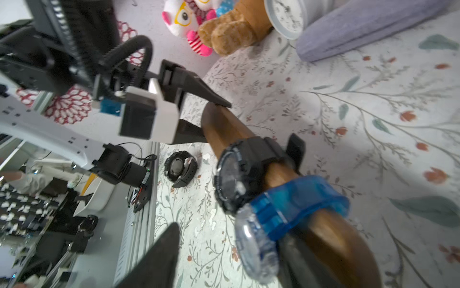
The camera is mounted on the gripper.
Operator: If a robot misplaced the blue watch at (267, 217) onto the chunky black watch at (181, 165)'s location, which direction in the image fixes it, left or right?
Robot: Right.
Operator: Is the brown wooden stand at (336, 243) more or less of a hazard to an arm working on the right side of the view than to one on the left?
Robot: More.
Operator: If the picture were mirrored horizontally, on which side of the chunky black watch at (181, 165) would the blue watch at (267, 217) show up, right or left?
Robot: Left.
